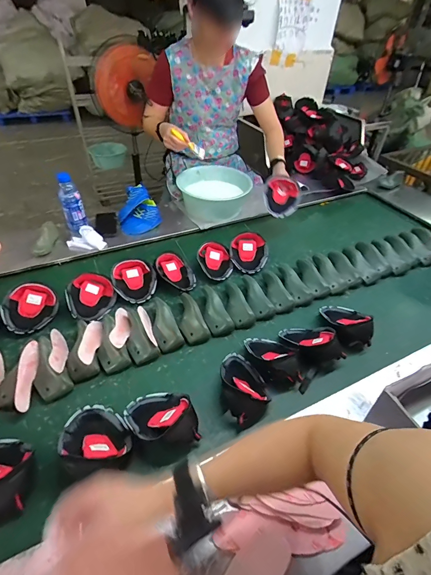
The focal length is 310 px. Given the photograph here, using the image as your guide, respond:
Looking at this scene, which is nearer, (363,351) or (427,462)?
(427,462)

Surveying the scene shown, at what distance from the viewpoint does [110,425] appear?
668 millimetres

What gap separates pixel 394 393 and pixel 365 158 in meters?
1.834

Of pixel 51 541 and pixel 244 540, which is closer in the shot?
pixel 51 541

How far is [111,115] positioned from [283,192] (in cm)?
147.6

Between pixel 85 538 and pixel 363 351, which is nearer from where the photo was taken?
pixel 85 538

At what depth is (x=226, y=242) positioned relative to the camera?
1231 millimetres

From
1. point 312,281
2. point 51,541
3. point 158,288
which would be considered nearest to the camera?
point 51,541

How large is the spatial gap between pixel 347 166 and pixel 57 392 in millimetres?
1854

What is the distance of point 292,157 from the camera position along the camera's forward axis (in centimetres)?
175.4

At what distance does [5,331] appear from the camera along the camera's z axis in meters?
0.829

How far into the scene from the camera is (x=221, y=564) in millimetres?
500

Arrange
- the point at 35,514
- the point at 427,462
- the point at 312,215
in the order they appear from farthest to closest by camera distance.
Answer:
the point at 312,215
the point at 35,514
the point at 427,462

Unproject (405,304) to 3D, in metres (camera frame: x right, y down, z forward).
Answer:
(0.662, 0.060, 1.070)

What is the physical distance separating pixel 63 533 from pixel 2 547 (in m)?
0.230

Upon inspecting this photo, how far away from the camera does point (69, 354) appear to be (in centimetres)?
77.2

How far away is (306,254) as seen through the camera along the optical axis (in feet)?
3.931

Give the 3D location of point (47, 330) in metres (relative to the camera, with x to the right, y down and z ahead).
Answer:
(-0.464, 0.117, 0.850)

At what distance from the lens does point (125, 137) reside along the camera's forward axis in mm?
2267

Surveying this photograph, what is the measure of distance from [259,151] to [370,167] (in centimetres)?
72.3

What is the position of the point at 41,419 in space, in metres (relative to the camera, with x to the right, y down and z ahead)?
(-0.387, 0.293, 0.686)

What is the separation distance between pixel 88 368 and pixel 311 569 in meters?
0.593

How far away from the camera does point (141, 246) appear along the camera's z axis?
117.6 cm
